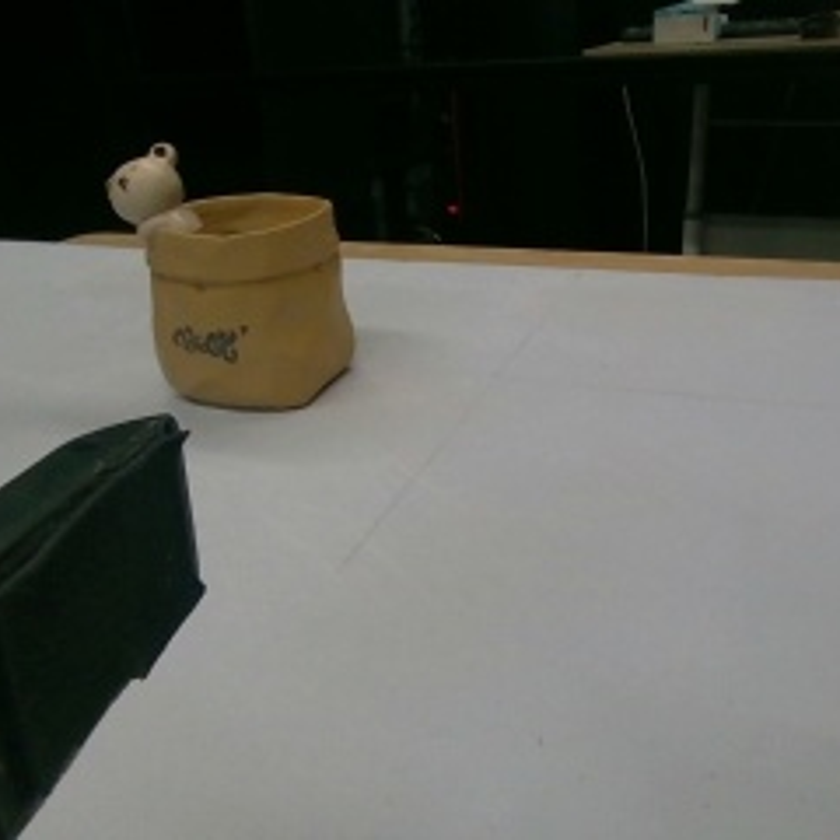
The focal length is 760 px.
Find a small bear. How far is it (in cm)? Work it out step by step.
Position in the image: (148, 194)
Edge pixels: (136, 158), (160, 228)
Apparent size = √((160 - 136)² + (228 - 158)²) = 74 px
True size ≈ 2.7 cm
Distance = focal length · true size / apparent size = 760 · 2.7 / 74 = 27.7 cm
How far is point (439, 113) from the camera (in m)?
2.01
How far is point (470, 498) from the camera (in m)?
0.26
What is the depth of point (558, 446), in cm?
28.2
